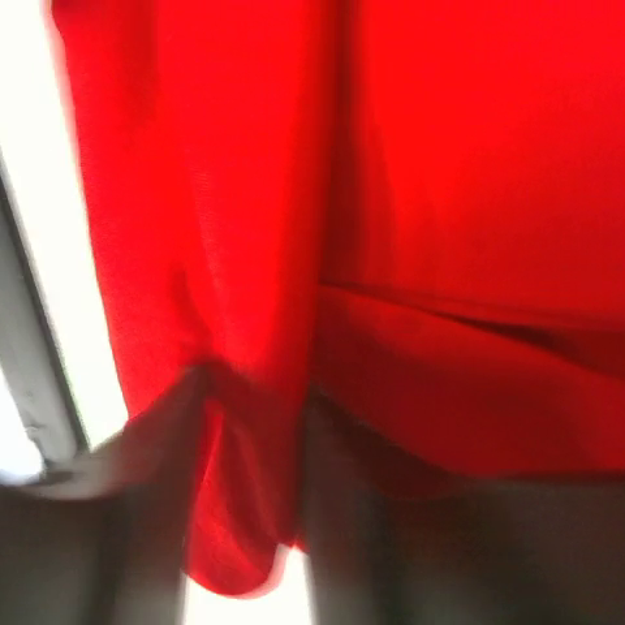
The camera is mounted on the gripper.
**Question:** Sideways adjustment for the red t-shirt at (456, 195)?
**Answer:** Right 40 mm.

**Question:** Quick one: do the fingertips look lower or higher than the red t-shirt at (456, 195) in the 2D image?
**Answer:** Lower.

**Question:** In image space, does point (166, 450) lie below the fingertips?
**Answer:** Yes.

